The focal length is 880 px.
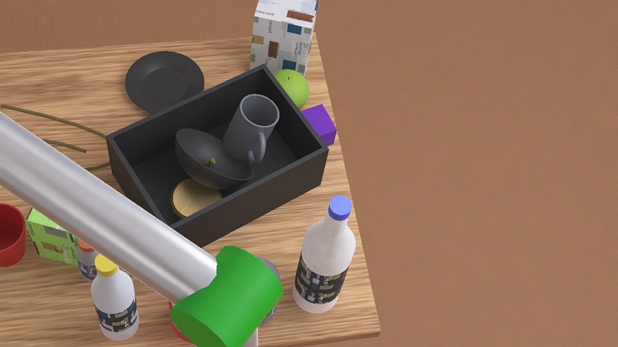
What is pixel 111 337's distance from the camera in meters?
1.350

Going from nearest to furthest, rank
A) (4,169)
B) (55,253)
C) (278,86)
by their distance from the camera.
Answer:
(4,169) < (55,253) < (278,86)

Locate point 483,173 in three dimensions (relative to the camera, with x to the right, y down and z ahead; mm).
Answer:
(489, -1, 2453)

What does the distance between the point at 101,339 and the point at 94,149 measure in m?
0.346

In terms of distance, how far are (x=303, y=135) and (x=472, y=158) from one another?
3.611ft

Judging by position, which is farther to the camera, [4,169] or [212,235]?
[212,235]

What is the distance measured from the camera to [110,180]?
1497 mm

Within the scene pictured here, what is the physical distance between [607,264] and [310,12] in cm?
126.6

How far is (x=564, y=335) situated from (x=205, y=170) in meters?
1.240

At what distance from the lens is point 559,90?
8.631 feet

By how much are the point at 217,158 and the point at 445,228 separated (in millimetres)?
998

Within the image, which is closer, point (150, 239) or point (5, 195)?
point (150, 239)

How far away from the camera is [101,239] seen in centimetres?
75.8

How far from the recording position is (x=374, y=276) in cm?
225.8

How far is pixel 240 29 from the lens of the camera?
2.619 m

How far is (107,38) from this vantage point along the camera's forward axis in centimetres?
255.0

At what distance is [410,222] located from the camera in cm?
234.9

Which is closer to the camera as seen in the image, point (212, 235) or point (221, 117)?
point (212, 235)

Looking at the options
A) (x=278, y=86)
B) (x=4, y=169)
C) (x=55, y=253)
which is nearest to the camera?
(x=4, y=169)

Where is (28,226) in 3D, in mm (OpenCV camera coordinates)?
(-423, 81, 1323)

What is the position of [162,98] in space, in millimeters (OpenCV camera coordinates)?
(-266, -136, 1588)

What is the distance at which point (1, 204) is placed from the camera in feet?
4.480

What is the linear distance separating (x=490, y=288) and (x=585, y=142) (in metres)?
0.577
